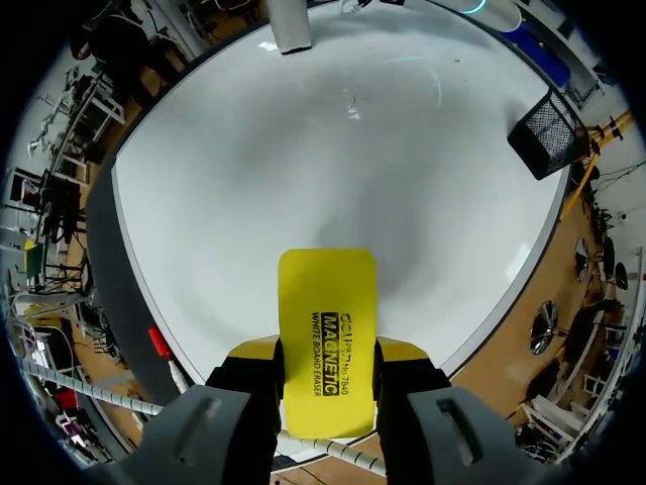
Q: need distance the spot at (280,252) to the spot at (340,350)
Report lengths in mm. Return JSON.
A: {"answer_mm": 104}
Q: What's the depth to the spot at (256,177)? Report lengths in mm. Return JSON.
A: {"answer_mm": 190}
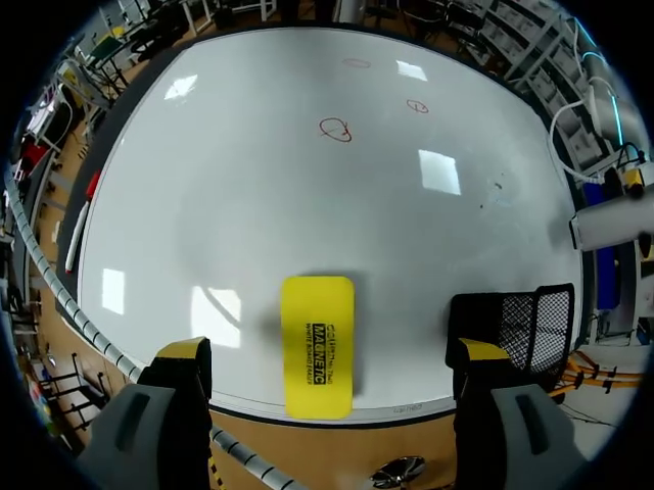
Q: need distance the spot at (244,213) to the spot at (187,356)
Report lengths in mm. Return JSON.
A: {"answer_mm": 129}
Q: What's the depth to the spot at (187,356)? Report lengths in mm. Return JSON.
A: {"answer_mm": 72}
